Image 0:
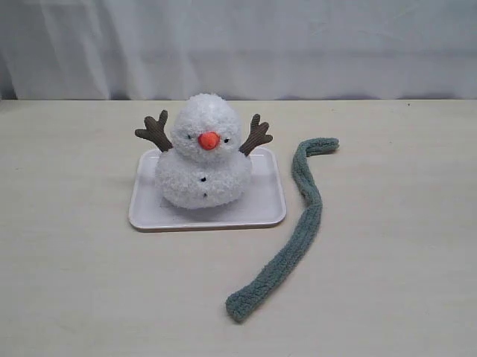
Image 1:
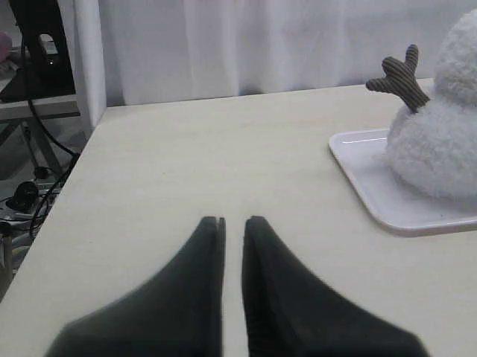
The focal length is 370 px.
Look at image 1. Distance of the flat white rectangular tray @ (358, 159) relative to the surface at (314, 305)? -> 432 millimetres
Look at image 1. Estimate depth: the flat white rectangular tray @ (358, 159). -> 474 millimetres
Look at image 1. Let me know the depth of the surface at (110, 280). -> 353 millimetres
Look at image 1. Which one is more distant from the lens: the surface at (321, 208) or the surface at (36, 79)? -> The surface at (36, 79)
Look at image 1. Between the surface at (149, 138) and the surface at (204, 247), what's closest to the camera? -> The surface at (204, 247)
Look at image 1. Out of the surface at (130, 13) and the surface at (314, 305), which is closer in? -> The surface at (314, 305)
